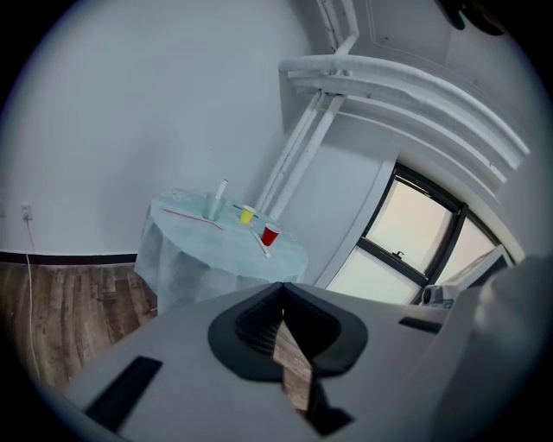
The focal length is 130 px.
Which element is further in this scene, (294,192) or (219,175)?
(294,192)

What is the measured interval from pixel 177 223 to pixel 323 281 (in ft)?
3.596

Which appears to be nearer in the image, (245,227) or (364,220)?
(245,227)

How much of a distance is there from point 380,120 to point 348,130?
1.099 feet

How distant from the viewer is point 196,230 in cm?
37.8

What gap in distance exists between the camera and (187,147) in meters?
0.693

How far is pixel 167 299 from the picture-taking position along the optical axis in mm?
287

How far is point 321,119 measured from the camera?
2.890ft

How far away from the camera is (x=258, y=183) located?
137.3cm

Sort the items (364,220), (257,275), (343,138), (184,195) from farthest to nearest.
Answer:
1. (343,138)
2. (364,220)
3. (184,195)
4. (257,275)

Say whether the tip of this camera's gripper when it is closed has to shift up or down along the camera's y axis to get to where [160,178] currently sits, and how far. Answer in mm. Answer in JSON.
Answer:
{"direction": "up", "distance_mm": 327}

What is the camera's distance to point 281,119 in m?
1.146

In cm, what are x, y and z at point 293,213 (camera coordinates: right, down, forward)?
(13.6, -6.3, 116.4)

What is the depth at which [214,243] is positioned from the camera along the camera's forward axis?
0.367 meters

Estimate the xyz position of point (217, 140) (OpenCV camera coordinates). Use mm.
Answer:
(-451, -598, 827)

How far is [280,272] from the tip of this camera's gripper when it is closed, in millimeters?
310

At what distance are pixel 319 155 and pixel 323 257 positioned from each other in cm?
90.0

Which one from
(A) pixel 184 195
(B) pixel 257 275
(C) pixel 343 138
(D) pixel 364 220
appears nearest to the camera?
(B) pixel 257 275

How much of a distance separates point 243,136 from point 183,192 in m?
0.695

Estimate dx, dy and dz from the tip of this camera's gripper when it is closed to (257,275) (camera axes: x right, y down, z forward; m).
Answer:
(-0.062, 0.095, 0.222)

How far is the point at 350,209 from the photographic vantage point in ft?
3.141

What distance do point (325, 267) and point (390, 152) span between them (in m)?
1.117

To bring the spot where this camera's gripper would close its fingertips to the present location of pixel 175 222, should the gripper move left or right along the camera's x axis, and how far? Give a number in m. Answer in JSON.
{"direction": "left", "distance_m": 0.330}

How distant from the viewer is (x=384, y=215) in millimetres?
1088

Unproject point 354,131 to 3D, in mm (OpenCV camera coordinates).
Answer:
(689, -805, 942)

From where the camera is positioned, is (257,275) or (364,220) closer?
(257,275)

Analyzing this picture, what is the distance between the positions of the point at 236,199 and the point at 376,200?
123.6 cm
